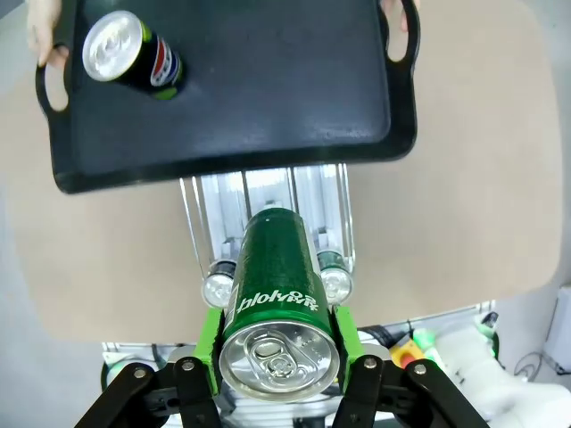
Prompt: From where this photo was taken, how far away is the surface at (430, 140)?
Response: about 48.6 centimetres

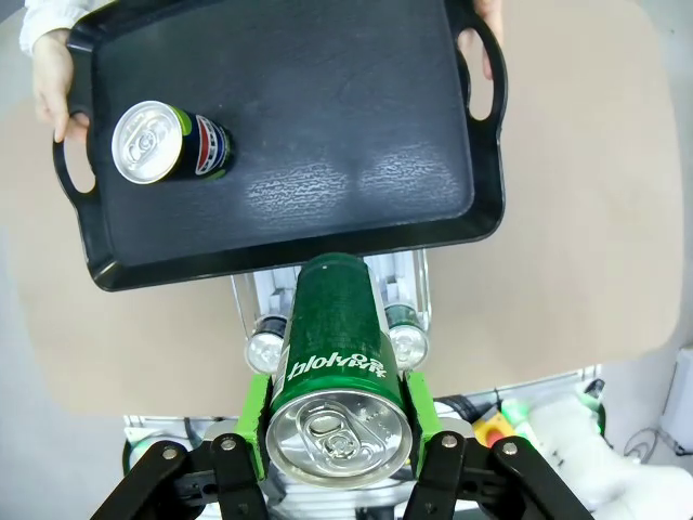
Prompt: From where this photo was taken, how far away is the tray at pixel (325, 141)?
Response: about 32.3 centimetres

